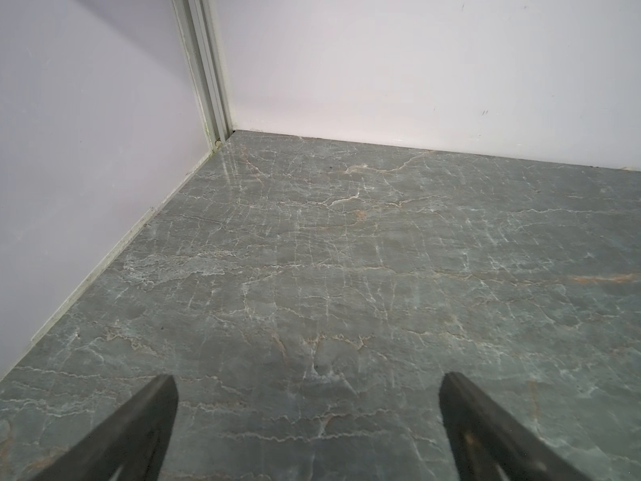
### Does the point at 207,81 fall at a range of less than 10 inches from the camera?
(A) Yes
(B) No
B

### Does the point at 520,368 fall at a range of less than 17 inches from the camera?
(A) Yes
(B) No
A

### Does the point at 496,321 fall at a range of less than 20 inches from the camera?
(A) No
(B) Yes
B

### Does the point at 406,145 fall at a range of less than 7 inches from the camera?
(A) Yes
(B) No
B

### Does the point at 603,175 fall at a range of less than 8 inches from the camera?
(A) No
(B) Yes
A

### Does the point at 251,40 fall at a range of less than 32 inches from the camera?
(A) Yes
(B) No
A

